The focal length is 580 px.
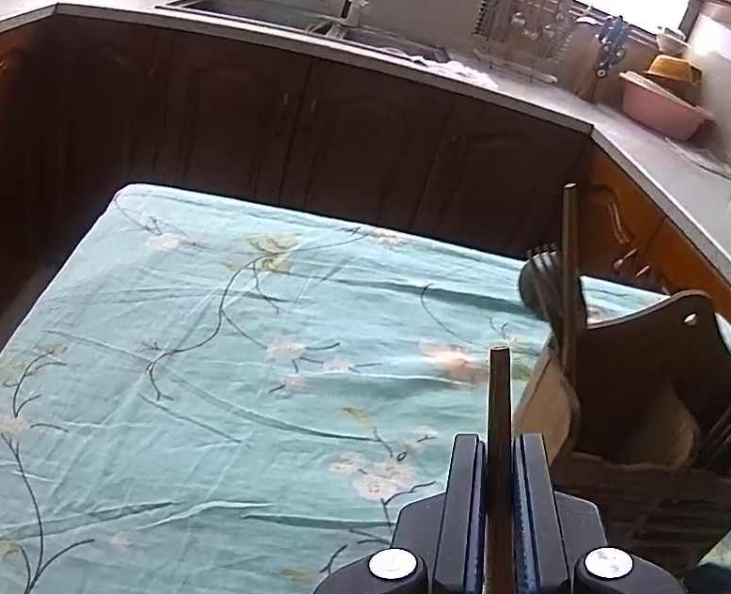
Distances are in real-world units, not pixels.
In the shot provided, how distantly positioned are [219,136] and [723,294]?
1.150 m

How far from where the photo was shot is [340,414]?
39.6 centimetres

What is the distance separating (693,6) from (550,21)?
76.3cm

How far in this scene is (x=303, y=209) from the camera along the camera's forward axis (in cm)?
146.6

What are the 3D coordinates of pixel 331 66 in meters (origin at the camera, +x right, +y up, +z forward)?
(-0.096, 0.522, 1.253)

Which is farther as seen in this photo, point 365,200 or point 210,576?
point 365,200

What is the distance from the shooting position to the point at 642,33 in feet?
5.792

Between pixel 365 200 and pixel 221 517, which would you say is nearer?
pixel 221 517

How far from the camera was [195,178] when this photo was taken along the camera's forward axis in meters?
1.414

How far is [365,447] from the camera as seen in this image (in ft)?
1.231

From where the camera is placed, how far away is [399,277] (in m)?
0.557

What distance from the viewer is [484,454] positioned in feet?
0.363

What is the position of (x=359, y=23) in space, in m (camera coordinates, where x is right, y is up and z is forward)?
(-0.053, 0.845, 1.671)

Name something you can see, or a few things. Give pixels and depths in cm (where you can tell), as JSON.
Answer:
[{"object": "wooden utensil", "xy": [566, 272], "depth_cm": 26.8}, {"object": "brown wooden chopstick", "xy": [500, 394]}, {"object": "brown utensil holder", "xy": [664, 488], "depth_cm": 25.3}, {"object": "table", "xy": [190, 375], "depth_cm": 39.1}]

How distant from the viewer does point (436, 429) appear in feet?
1.312

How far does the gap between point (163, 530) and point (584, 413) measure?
244 millimetres

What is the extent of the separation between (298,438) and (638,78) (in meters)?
1.694

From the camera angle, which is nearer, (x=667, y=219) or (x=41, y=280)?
(x=667, y=219)
